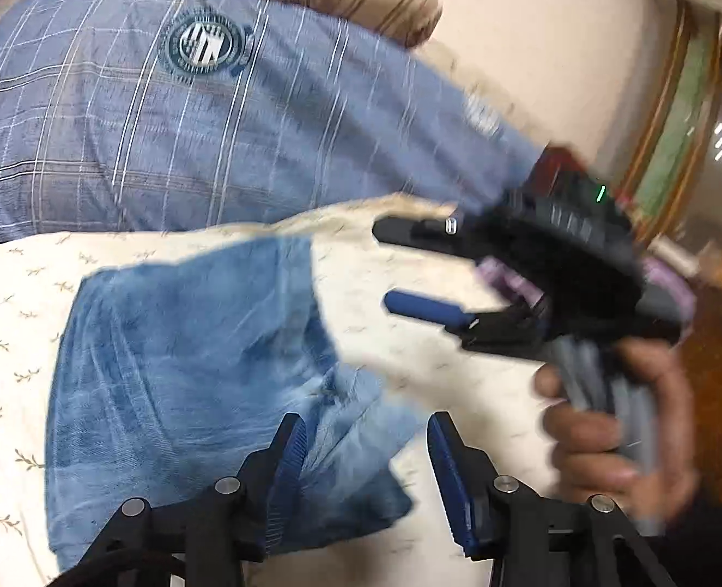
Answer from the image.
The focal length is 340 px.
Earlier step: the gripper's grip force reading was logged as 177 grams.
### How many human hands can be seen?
One hand

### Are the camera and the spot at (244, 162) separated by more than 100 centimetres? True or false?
false

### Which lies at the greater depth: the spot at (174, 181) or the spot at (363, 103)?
the spot at (363, 103)

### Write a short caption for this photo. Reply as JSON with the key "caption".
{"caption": "Folded denim on a patterned bed cover, with a hand holding a gripper nearby"}

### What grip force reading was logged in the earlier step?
177 grams

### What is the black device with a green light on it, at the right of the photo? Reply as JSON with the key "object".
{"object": "hand-held gripper"}

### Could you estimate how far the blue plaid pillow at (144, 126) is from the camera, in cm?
42.0 centimetres

